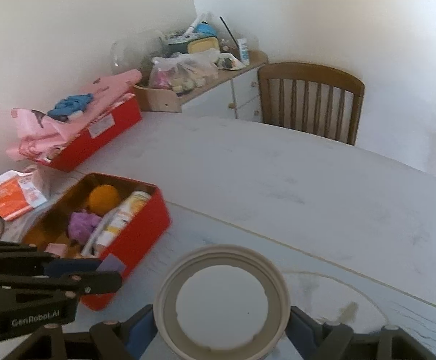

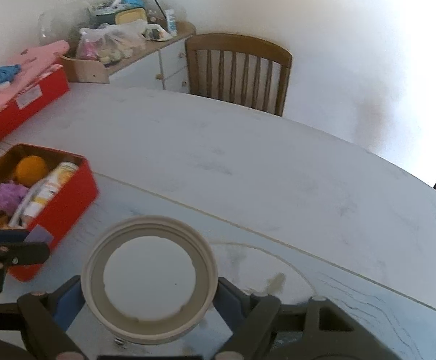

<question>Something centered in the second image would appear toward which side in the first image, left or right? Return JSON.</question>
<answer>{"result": "right"}</answer>
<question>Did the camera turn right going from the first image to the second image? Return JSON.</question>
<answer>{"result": "yes"}</answer>
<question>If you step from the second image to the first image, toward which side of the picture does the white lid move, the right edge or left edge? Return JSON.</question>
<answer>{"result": "right edge"}</answer>
